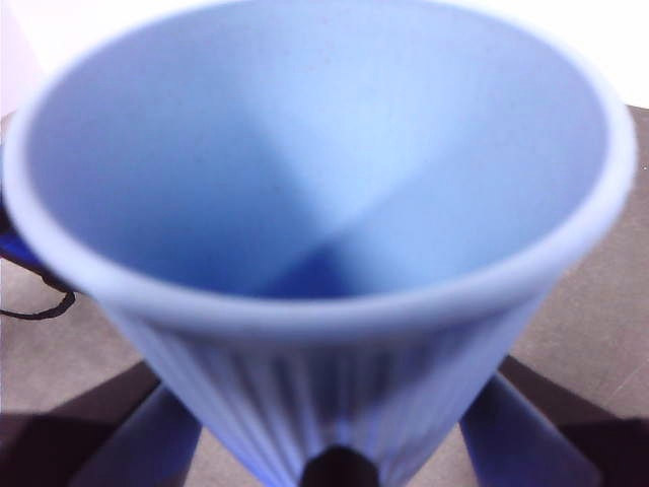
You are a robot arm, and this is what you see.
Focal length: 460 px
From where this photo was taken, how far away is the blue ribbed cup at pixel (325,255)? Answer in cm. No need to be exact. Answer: About 13 cm.
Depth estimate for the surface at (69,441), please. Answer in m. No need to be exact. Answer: About 0.06 m.
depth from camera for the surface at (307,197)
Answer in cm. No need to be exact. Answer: About 12 cm.
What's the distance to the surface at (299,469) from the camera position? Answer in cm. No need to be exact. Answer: About 8 cm.
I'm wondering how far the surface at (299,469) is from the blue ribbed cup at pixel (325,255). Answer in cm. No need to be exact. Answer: About 6 cm.
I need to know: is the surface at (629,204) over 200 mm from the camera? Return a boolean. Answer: True
